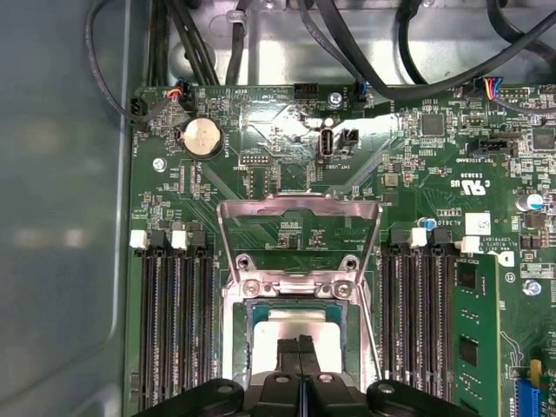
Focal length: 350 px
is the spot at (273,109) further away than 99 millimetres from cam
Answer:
Yes.
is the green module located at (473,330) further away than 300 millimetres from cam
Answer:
No.
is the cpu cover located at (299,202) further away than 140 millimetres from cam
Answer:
Yes.
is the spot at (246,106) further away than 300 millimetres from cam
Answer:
No.
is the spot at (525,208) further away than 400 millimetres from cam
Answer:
No.
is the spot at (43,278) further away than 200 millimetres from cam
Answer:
No.
